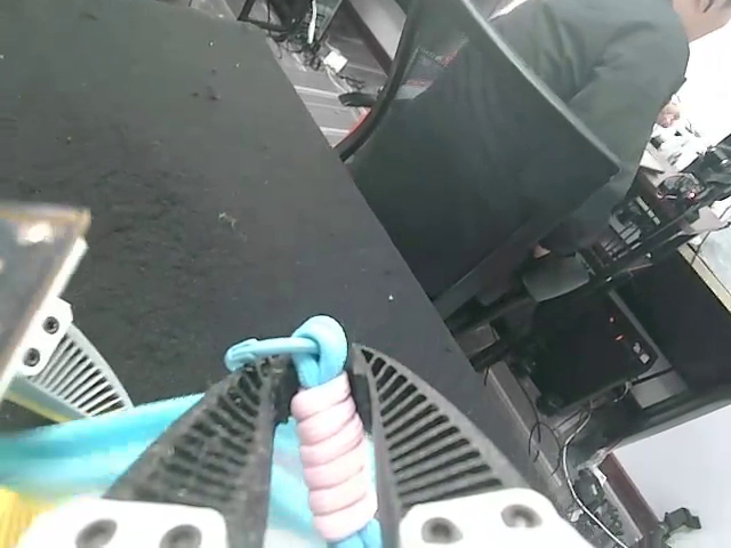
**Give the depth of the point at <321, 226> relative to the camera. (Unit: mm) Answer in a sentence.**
Looking through the camera, the point at <321, 226> is about 547 mm away.

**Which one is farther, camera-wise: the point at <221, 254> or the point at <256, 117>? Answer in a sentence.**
From the camera's viewpoint, the farther of the point at <221, 254> and the point at <256, 117> is the point at <256, 117>.

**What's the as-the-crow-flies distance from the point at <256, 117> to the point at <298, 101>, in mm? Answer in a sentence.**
The Euclidean distance from the point at <256, 117> to the point at <298, 101> measures 86 mm.

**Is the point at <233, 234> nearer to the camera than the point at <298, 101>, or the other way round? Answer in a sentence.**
Between the point at <233, 234> and the point at <298, 101>, the nearer to the camera turns out to be the point at <233, 234>.

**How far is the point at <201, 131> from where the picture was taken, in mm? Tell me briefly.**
The point at <201, 131> sits 536 mm from the camera.

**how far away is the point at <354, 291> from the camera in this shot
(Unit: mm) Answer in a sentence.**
The camera is separated from the point at <354, 291> by 516 mm.

